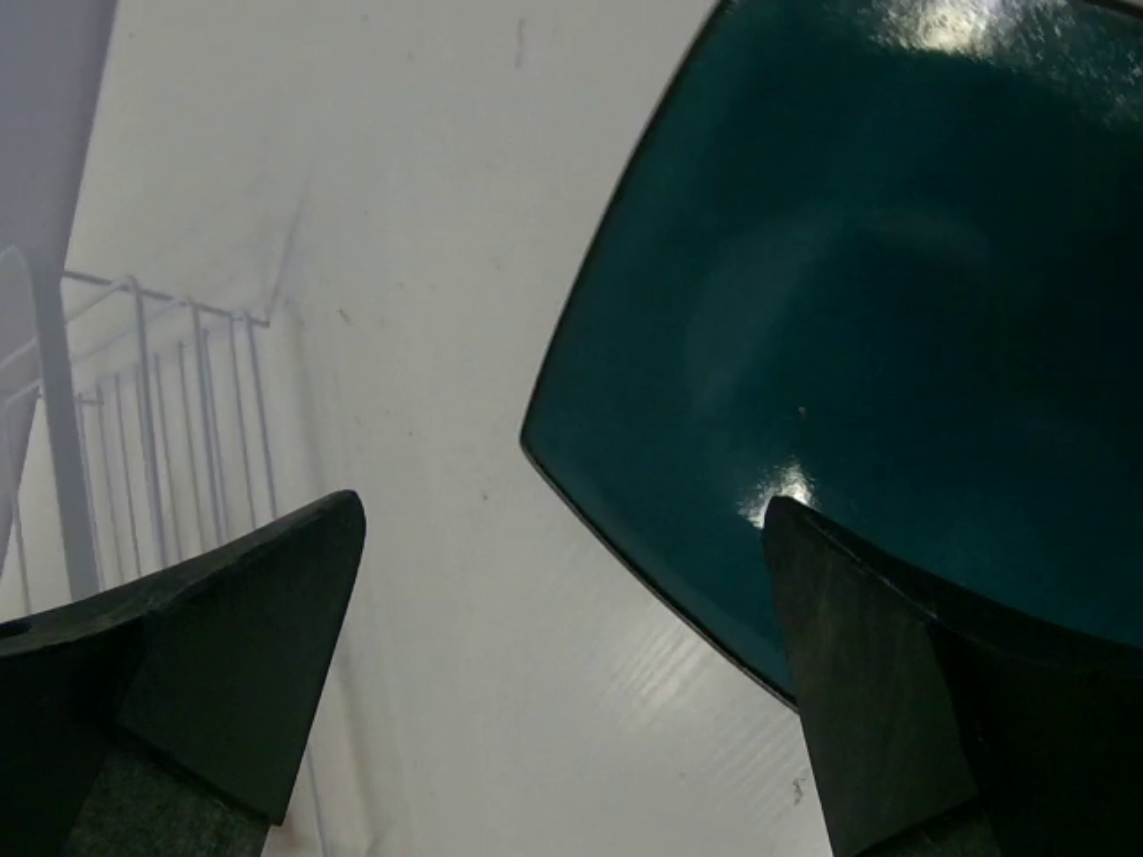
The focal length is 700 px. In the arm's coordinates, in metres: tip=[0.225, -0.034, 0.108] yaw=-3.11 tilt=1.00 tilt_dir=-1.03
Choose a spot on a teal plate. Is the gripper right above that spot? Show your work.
Teal plate: pixel (893, 268)
Spot straight below the gripper: (732, 476)
Error right in the picture ≈ 0.045 m
Error up in the picture ≈ 0.058 m
Picture right, in the arm's axes = (cos(yaw), sin(yaw)) = (cos(-3.11), sin(-3.11)) = (-1.000, -0.032)
Picture up, in the arm's axes = (-sin(yaw), cos(yaw)) = (0.032, -1.000)
Move = error right × picture right + error up × picture up = 0.045 × (-1.000, -0.032) + 0.058 × (0.032, -1.000) = (-0.043, -0.059) m
Goal = tip + move = (0.225, -0.034) + (-0.043, -0.059) = (0.182, -0.093) m
Distance to move = √((-0.043)² + (-0.059)²) = 0.073 m
Lined up (within 0.02 m)? 0.073 ≥ 0.02, so no
